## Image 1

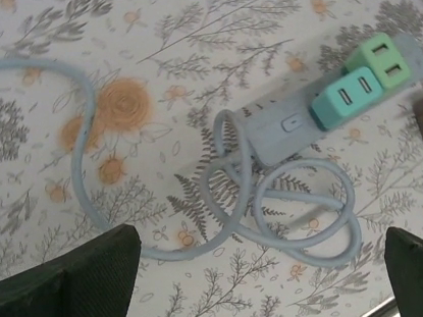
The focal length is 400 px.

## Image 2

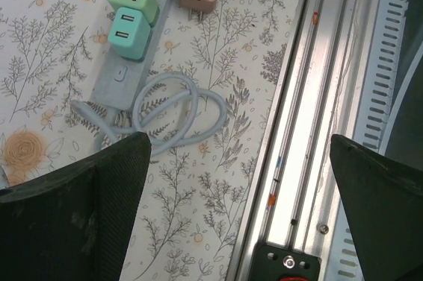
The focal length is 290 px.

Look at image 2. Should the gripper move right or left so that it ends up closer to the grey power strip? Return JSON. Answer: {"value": "left"}
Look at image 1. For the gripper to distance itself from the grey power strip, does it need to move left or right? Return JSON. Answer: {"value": "left"}
